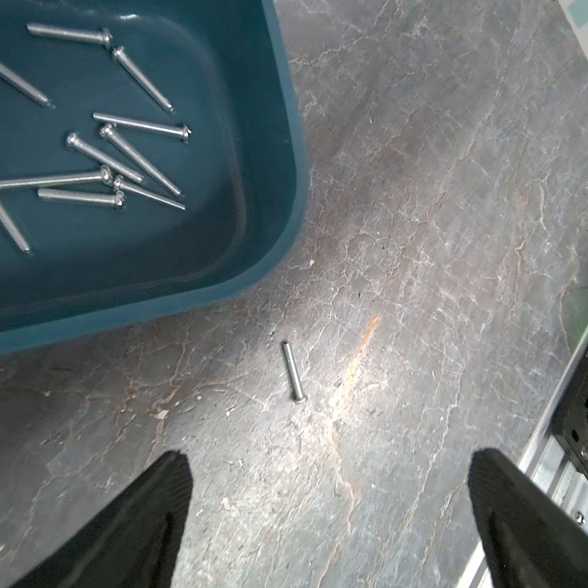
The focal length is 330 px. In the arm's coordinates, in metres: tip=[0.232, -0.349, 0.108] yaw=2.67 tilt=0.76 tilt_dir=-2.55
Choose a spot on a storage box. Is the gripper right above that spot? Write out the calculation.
Storage box: at (288, 152)
Going straight down, the gripper lands at: (254, 413)
Gap right in the image ≈ -0.004 m
Gap up in the image ≈ 0.107 m
Image right, in the arm's axes = (cos(yaw), sin(yaw)) = (cos(2.67), sin(2.67)) = (-0.891, 0.454)
Image up, in the arm's axes = (-sin(yaw), cos(yaw)) = (-0.454, -0.891)
Move = gap right · image right + gap up · image up = -0.004 · (-0.891, 0.454) + 0.107 · (-0.454, -0.891) = (-0.045, -0.097) m
Target = tip + move = (0.232, -0.349) + (-0.045, -0.097) = (0.187, -0.446) m
Length of the move = √((-0.045)² + (-0.097)²) = 0.107 m
Lined up (within 0.02 m)? 0.107 ≥ 0.02, so no
